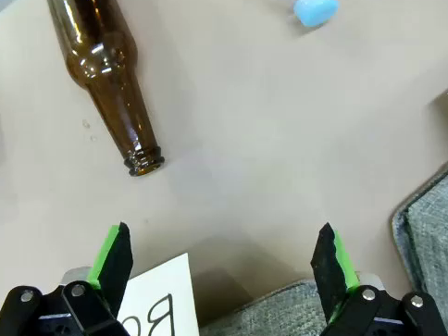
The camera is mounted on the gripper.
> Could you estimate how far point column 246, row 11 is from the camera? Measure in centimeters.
about 24.7 centimeters
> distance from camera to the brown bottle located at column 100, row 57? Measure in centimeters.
about 20.6 centimeters
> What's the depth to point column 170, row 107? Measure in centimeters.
about 24.8 centimeters
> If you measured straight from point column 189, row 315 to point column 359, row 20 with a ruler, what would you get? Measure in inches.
about 9.7 inches
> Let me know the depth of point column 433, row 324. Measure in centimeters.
about 7.9 centimeters
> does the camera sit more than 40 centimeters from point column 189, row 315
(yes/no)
no
